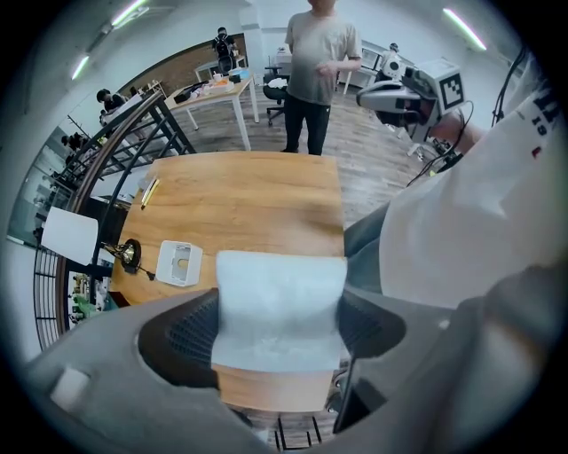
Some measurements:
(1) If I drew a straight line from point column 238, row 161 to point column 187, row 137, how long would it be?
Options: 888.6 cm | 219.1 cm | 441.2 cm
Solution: 219.1 cm
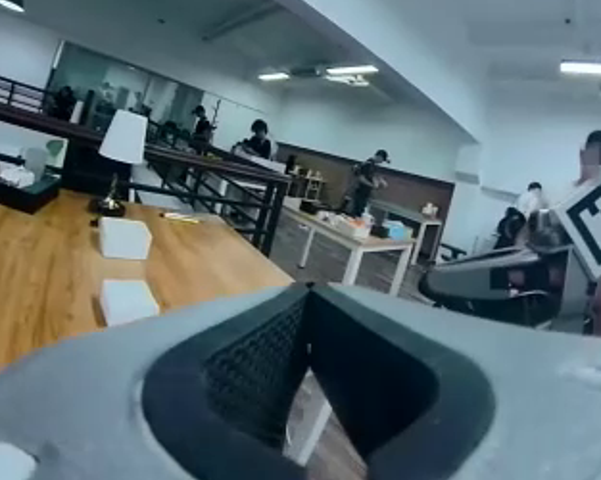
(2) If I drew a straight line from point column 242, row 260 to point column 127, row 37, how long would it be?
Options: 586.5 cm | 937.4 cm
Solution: 586.5 cm
